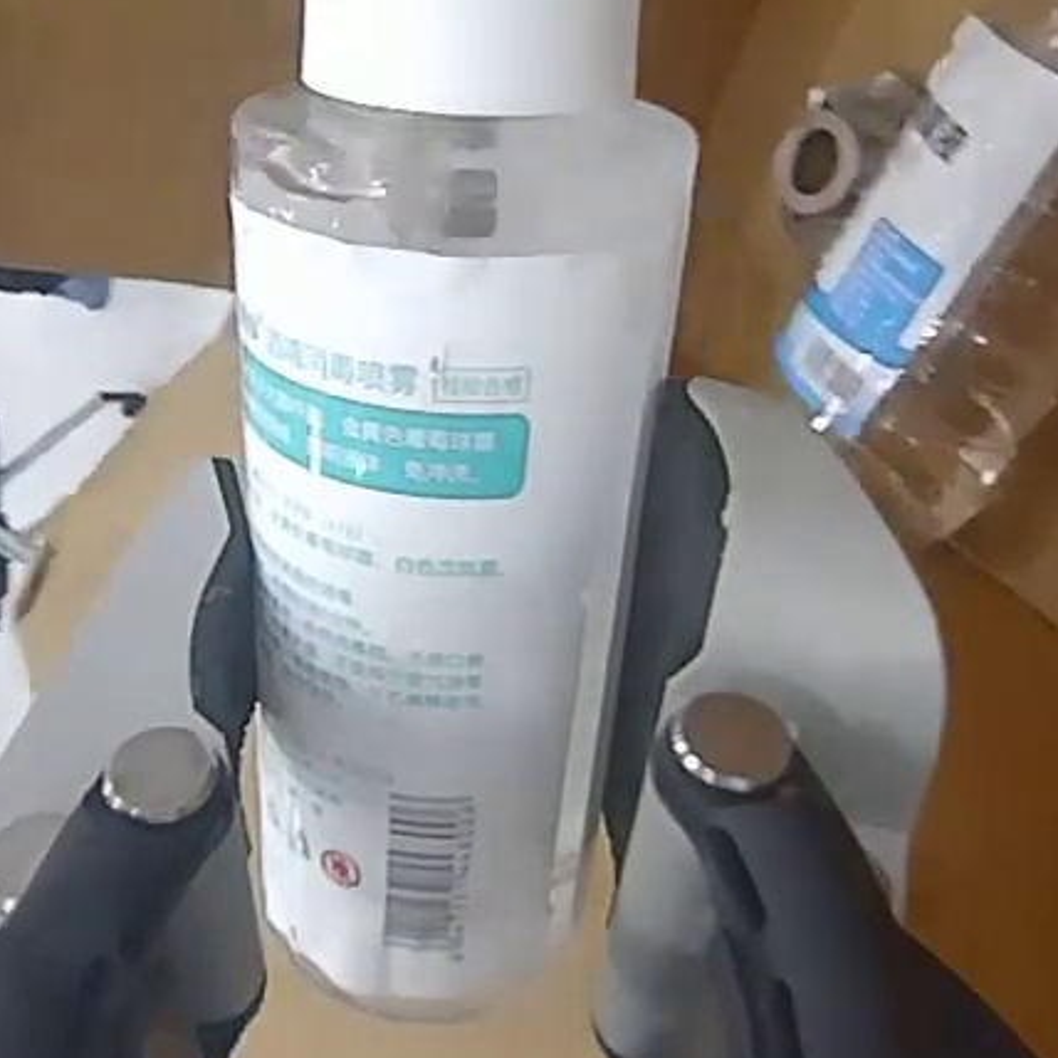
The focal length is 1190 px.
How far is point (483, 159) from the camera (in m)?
0.094
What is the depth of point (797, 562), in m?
0.098
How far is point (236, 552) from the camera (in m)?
0.115
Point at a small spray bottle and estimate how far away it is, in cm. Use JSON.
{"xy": [456, 211], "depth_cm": 9.3}
